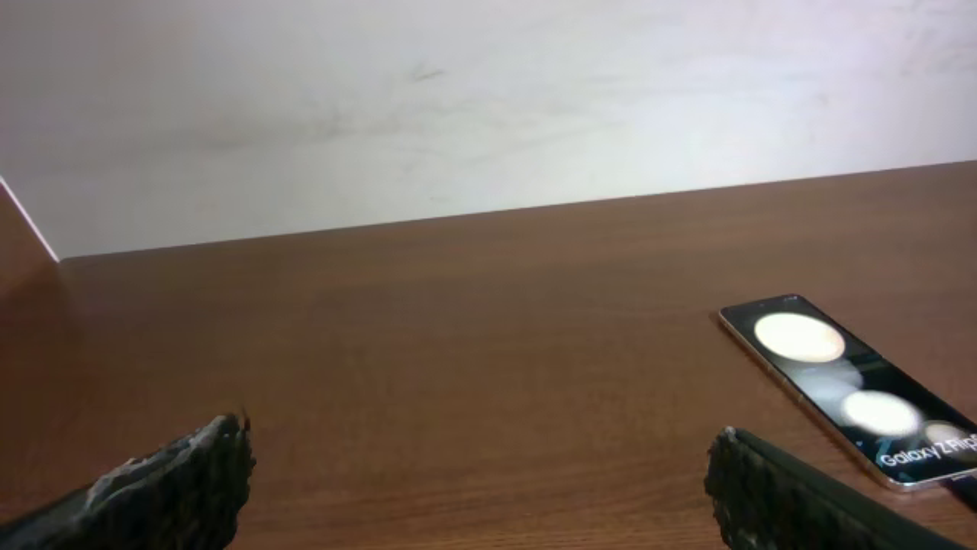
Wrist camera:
### Quick one: fingertip distance to the phone at (x=896, y=427)?
Options: 0.31 m | 0.50 m | 0.19 m
0.31 m

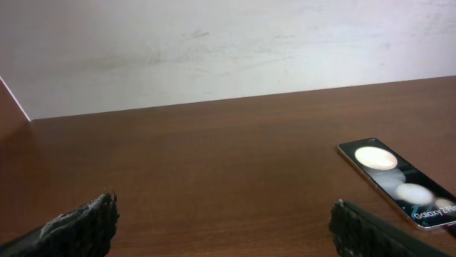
### Quick one: fingertip distance to the phone at (x=425, y=202)?
Options: 0.31 m | 0.59 m
0.31 m

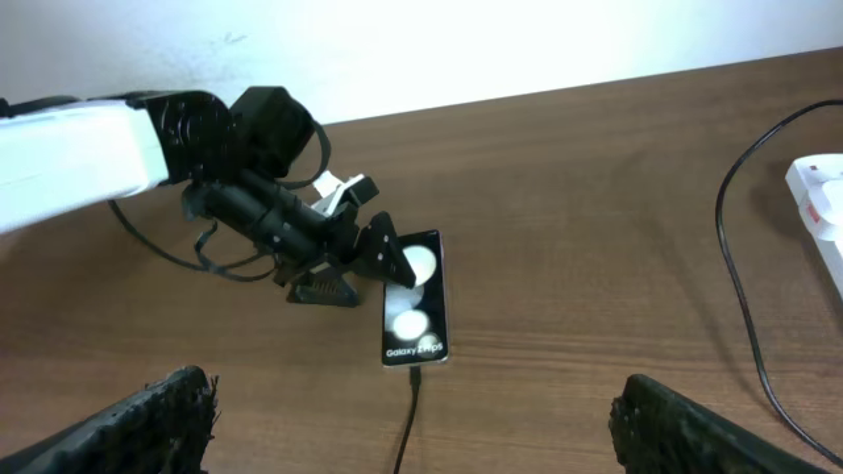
### Quick one: fingertip distance to the phone at (x=414, y=344)?
Options: 0.17 m | 0.36 m
0.36 m

